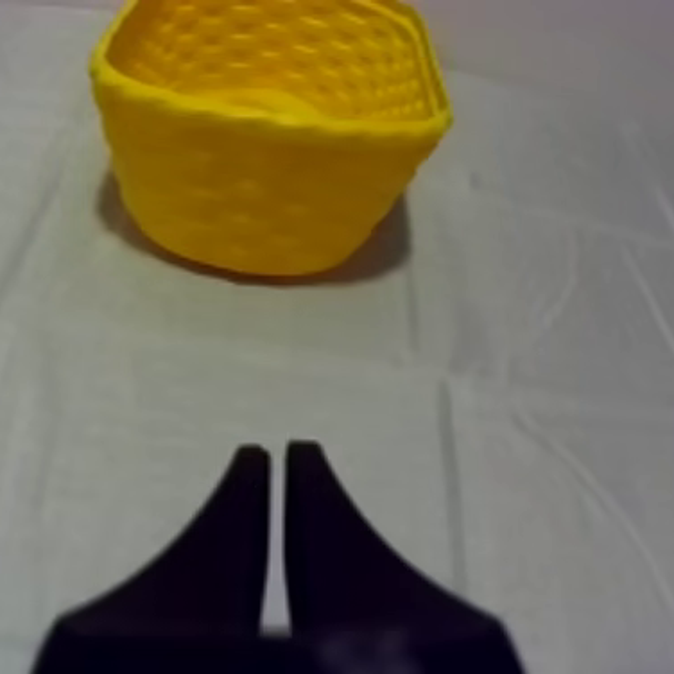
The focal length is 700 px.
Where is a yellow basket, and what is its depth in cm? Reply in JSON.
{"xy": [224, 162], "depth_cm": 30.3}
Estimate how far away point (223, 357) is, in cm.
33.6
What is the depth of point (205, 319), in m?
0.35
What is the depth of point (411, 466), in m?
0.32
